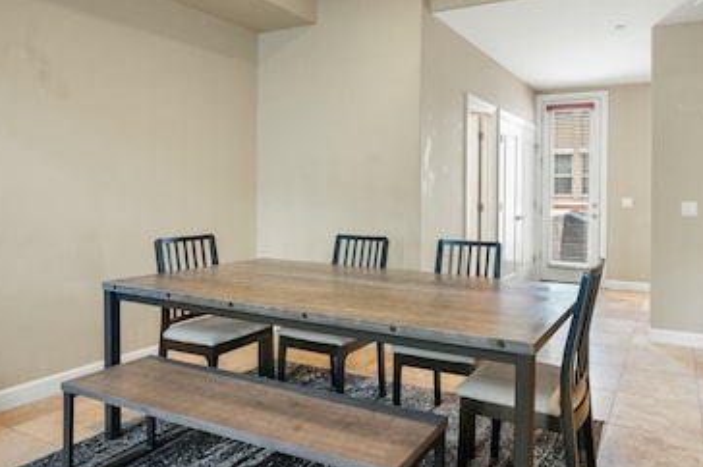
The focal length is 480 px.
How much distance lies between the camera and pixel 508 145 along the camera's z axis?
18.2 feet

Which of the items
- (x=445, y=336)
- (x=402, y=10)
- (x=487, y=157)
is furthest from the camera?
(x=487, y=157)

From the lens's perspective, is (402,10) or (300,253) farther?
(300,253)

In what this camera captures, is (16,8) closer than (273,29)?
Yes

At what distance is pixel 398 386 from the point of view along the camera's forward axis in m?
2.76

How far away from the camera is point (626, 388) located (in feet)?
9.78

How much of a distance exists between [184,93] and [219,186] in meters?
0.80

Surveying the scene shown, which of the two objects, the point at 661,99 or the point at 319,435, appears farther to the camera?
the point at 661,99

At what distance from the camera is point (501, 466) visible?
2250 millimetres

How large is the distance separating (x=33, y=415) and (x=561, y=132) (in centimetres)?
600

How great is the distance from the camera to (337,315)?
196 cm

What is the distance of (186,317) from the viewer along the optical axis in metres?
3.29

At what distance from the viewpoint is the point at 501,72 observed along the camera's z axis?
16.8 feet

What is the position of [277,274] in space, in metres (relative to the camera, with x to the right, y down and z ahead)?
(-0.38, 0.22, 2.91)

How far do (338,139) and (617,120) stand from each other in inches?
154

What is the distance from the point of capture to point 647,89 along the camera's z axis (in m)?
5.40

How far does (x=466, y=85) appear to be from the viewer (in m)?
4.40

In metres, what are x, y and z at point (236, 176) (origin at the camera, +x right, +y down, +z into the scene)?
(-0.95, -0.53, 4.55)

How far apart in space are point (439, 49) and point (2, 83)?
112 inches

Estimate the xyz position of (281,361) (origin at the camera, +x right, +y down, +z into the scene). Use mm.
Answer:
(-372, 750, 3115)

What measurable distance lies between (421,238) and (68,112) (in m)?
2.49

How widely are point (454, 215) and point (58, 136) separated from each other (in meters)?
2.95

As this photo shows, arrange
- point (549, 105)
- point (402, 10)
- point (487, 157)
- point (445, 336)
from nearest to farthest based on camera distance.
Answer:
point (445, 336), point (402, 10), point (487, 157), point (549, 105)
